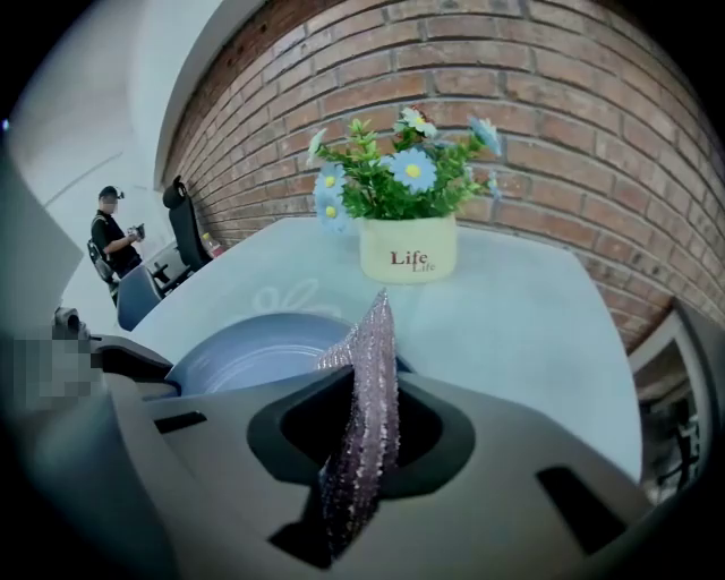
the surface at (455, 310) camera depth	0.162 m
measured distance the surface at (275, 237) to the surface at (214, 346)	0.337 m
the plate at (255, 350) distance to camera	0.144 m
